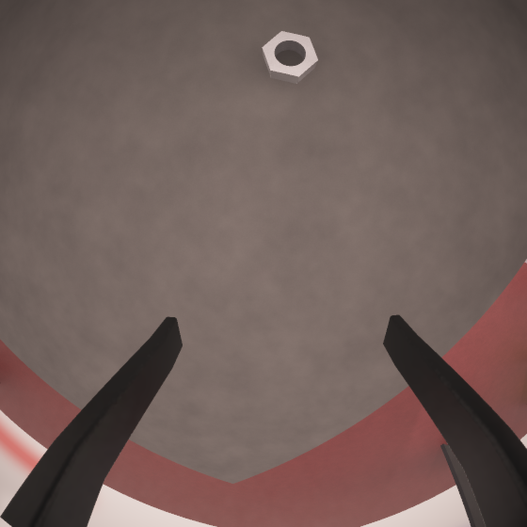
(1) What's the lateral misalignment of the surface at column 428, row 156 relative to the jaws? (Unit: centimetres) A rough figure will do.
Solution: 12 centimetres to the right
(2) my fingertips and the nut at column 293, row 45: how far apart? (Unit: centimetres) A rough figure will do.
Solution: ~18 centimetres
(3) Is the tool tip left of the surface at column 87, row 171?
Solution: no
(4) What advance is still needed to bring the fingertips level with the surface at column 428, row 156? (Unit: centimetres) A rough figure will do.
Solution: ~9 centimetres
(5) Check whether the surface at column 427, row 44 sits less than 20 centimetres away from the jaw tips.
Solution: no
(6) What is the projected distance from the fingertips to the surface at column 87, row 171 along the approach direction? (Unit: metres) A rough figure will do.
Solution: ~0.09 metres
